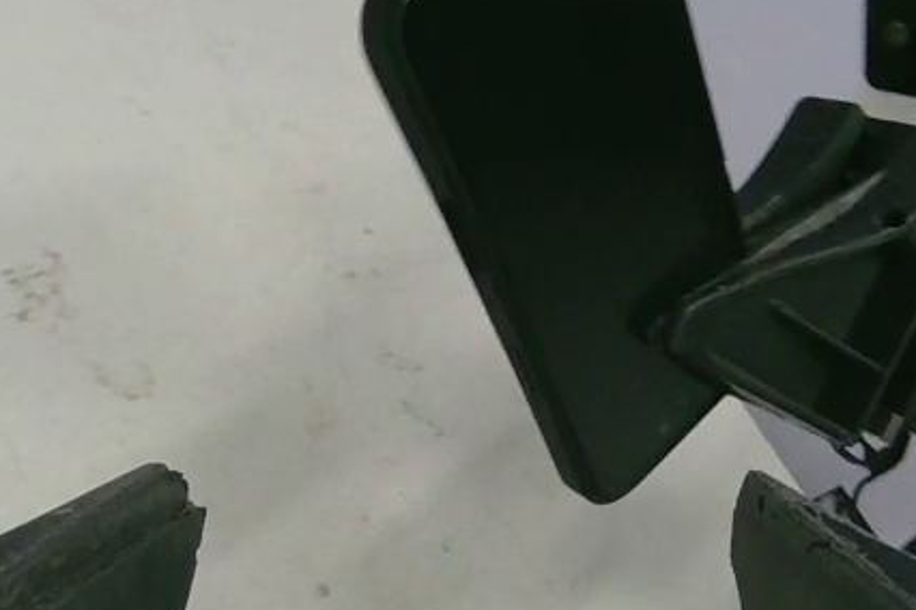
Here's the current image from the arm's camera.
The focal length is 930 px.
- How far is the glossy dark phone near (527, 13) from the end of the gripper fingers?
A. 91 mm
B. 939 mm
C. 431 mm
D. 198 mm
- A
